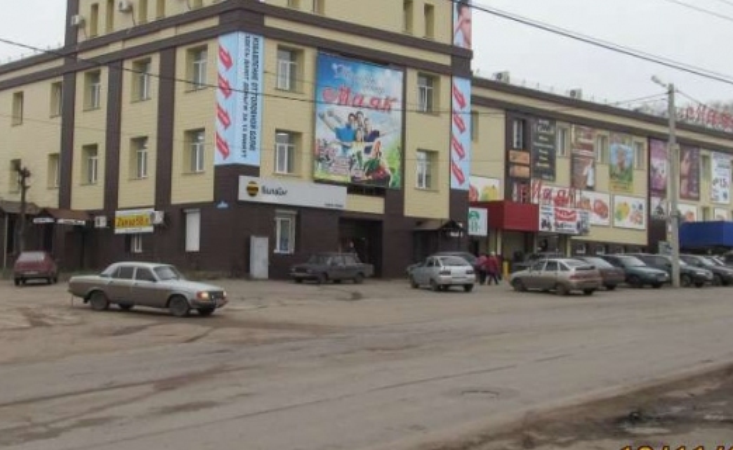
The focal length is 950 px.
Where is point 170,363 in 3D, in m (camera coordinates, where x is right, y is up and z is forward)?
(-3.31, -2.34, 15.99)

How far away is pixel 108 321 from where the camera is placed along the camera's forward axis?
2418cm

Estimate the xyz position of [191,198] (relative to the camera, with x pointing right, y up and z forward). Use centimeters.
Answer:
(-824, 122, 4444)

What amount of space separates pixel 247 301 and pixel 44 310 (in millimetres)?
6655

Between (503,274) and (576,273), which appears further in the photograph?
(503,274)

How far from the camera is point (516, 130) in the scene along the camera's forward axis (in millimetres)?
60495

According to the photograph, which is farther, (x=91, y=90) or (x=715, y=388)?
(x=91, y=90)

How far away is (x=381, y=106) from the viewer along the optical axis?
158ft

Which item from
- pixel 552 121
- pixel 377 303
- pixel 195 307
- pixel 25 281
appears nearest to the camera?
pixel 195 307

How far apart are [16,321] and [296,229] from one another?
21.6 metres

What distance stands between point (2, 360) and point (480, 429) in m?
10.4

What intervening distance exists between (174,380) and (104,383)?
101 centimetres

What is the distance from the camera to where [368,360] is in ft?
53.2

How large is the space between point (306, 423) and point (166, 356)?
23.5 ft

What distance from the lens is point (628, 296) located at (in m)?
36.1

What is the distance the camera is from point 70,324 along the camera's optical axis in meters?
23.6

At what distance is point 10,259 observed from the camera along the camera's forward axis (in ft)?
181

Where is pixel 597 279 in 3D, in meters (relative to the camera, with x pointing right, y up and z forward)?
(8.84, -2.06, 36.68)

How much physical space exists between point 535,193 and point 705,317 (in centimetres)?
3585

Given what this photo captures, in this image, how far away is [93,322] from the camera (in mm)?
23795

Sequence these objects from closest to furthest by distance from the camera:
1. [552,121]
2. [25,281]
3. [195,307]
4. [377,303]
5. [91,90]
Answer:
[195,307] → [377,303] → [25,281] → [91,90] → [552,121]

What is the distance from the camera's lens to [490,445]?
31.1ft

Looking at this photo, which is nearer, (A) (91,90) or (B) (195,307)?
(B) (195,307)
